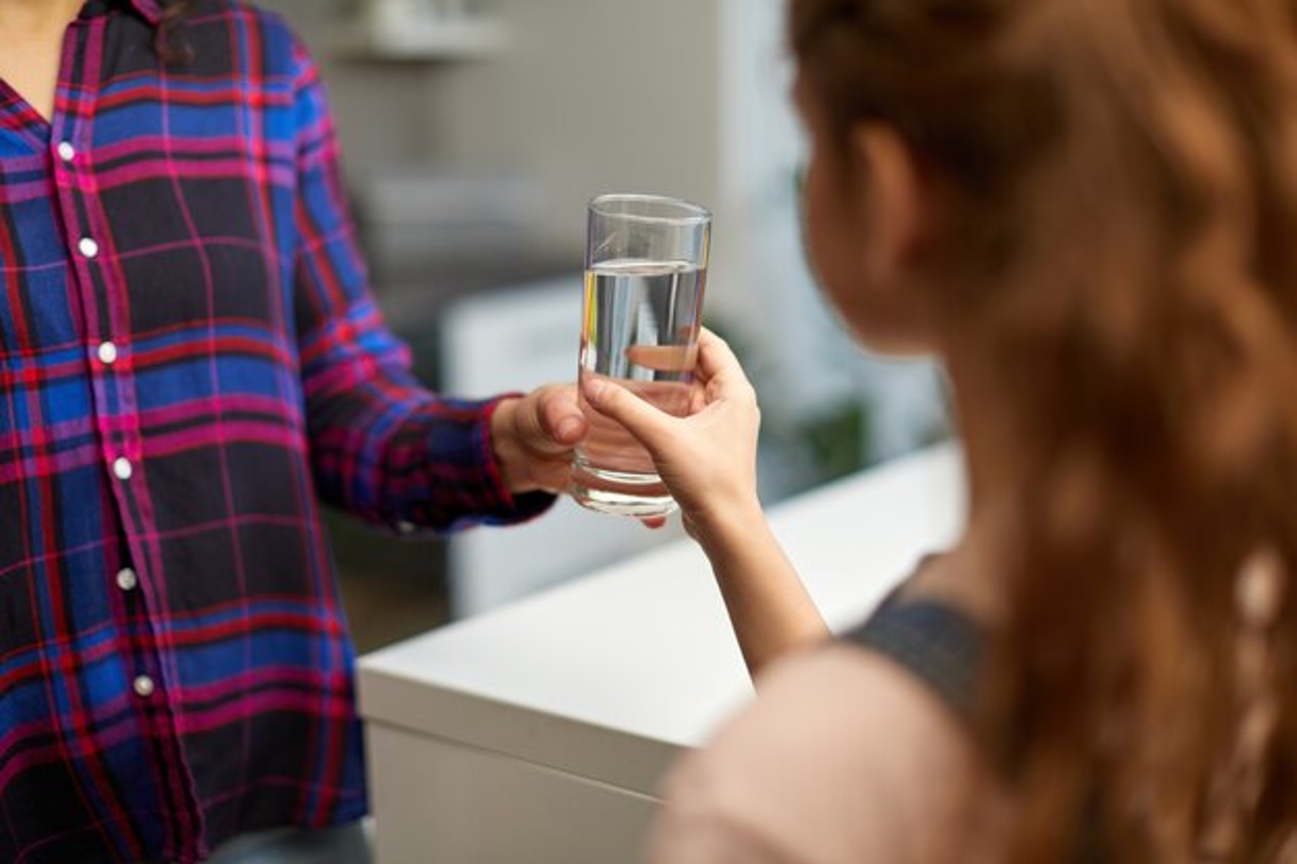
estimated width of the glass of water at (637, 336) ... 0.050m
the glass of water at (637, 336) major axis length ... 0.143m
